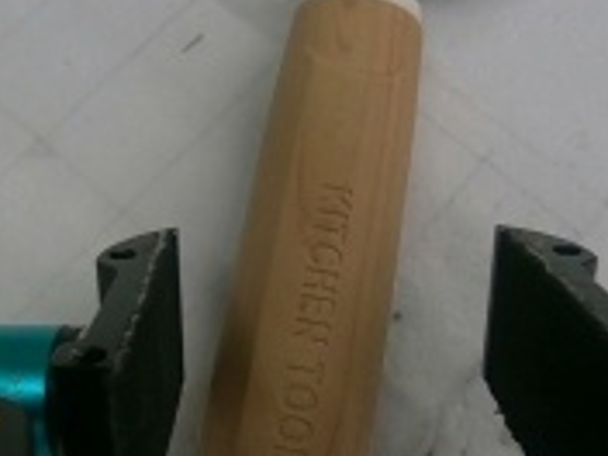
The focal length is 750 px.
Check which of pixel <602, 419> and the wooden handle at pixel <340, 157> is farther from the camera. the wooden handle at pixel <340, 157>
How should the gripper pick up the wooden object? Center the jaws on either side of the wood and close them gently but firmly so it doesn't roll or slip.
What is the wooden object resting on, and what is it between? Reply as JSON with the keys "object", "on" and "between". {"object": "wooden handle", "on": "pale floor-like surface", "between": "two dark gripper jaws"}
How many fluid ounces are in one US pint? 16 fluid ounces
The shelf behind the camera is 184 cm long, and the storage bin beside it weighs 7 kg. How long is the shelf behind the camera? The shelf behind the camera is 184 cm long.
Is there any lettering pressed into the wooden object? Yes, there is.
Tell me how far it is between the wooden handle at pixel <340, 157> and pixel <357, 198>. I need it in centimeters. 0.7cm
